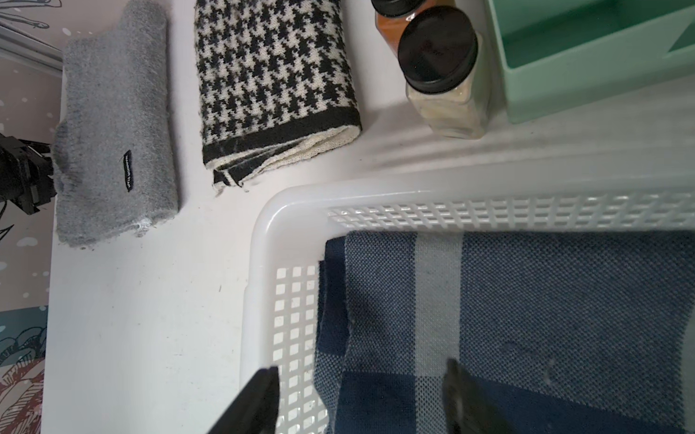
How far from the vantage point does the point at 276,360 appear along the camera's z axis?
0.222 m

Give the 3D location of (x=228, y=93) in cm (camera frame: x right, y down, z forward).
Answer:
(-12.5, -12.2, 33.2)

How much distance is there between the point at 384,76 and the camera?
0.298 metres

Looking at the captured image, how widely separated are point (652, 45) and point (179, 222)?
0.470m

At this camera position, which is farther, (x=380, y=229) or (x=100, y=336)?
(x=100, y=336)

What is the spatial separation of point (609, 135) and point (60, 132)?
2.215 ft

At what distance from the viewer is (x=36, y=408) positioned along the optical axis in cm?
60.3

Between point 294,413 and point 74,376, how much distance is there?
0.479 meters

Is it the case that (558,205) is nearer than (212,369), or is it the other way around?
(558,205)

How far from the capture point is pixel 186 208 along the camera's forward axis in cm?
41.7

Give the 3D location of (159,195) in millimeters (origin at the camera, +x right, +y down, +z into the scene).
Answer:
(-230, -25, 393)

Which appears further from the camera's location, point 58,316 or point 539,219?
point 58,316

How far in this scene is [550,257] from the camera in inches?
7.29

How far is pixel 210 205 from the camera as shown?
39.6 cm

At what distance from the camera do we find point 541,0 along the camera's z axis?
0.195 meters

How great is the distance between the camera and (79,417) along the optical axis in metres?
0.490

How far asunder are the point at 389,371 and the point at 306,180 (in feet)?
0.618
